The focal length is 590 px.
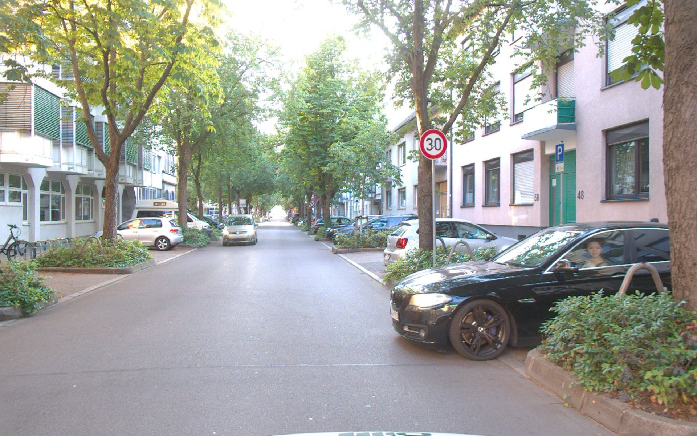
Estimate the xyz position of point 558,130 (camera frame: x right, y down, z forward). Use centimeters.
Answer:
(641, -250, 1842)

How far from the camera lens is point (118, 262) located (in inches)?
654

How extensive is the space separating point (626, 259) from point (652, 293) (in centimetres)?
169

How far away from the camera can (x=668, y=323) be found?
4.54 m

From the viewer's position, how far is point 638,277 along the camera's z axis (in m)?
6.67

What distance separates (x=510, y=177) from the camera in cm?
2326

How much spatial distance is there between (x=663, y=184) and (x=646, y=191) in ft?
2.99

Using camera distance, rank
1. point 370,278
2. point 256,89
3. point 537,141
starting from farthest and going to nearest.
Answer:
1. point 256,89
2. point 537,141
3. point 370,278

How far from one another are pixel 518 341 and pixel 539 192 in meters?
14.9

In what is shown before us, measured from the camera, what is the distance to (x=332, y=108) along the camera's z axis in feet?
113

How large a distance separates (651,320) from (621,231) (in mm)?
1626

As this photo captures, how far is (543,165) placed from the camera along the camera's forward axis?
67.4 ft

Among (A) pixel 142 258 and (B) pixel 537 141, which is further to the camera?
(B) pixel 537 141

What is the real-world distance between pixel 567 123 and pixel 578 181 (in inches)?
98.6

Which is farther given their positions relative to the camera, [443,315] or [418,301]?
[418,301]

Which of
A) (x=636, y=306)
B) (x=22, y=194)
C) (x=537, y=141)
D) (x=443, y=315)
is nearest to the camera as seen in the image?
(x=636, y=306)

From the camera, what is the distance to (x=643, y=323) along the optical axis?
5.17m

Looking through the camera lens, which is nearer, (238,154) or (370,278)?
(370,278)

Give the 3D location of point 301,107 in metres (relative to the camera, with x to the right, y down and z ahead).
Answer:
(-2.95, -5.65, 32.57)

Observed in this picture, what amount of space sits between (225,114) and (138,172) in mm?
12730

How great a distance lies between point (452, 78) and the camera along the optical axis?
14361 millimetres

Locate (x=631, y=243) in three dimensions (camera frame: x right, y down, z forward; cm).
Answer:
(320, 32, 678)

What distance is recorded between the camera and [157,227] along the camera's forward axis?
27543 millimetres
